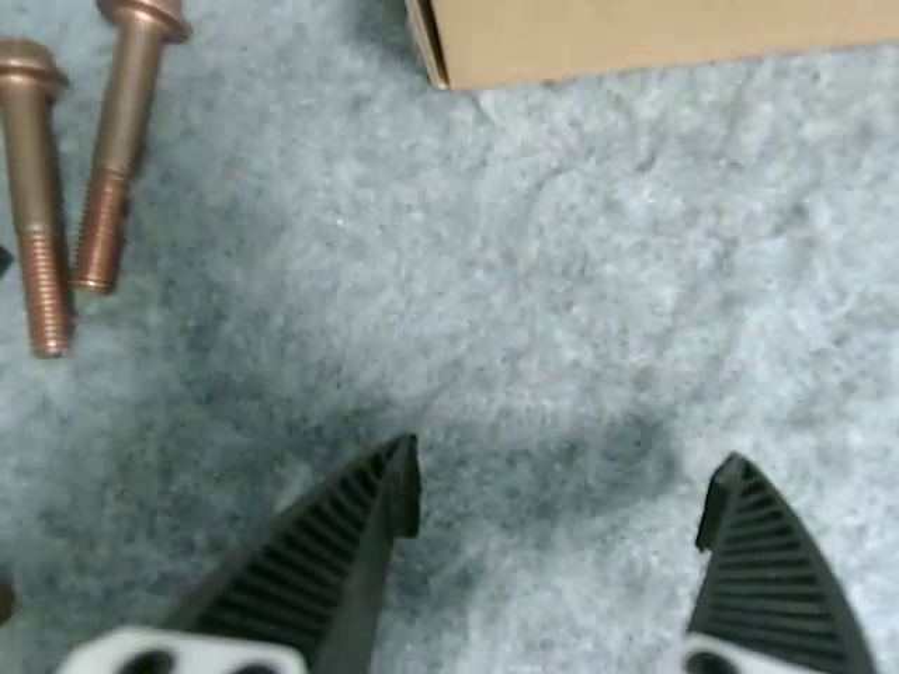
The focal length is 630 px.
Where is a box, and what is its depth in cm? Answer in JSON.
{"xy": [475, 42], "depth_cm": 13.0}
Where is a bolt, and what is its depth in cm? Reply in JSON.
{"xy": [33, 80], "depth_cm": 14.7}
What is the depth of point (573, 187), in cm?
14.3
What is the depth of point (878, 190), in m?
0.137
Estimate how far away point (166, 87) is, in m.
0.155
